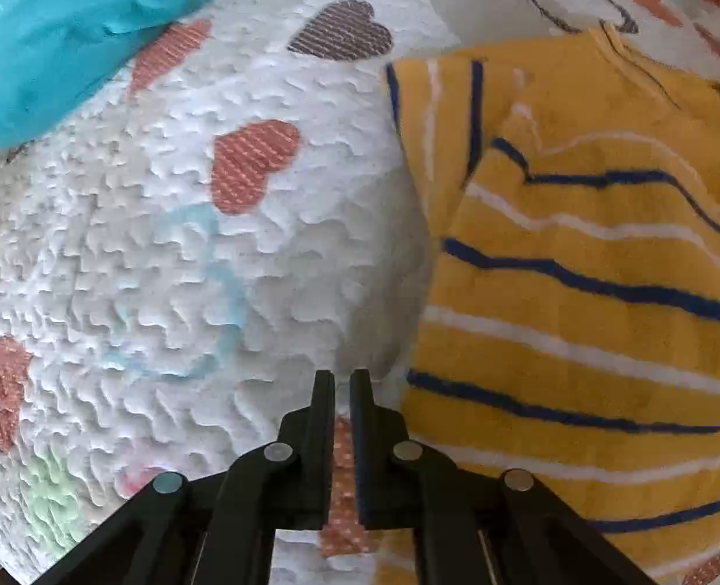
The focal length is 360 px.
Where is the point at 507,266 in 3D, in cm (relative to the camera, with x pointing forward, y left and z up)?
(10.0, -4.4, 0.8)

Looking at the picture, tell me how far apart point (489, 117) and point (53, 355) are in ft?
0.89

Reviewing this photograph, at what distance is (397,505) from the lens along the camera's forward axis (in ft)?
0.21

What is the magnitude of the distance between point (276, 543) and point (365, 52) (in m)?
0.26

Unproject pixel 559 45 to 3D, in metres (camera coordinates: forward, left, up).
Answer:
(0.143, -0.115, 0.138)

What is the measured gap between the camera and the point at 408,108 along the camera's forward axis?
14.2cm

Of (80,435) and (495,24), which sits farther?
(495,24)

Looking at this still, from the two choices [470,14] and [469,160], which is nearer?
[469,160]

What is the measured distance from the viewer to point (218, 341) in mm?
151

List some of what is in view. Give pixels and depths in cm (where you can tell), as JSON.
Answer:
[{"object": "white quilted cover", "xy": [206, 257], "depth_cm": 16.5}, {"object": "turquoise cushion", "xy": [101, 7]}, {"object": "yellow striped sweater", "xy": [606, 268], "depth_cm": 9.5}]

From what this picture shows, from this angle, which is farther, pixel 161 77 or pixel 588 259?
pixel 161 77

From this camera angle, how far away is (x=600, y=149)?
10.2cm

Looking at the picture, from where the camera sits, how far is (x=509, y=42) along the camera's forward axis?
0.489 ft

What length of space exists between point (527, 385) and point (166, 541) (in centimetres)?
9.9

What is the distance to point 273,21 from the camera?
20.9 centimetres

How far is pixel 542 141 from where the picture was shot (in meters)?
0.11

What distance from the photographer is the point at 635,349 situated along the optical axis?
0.09 meters

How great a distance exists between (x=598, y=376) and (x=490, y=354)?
38 mm
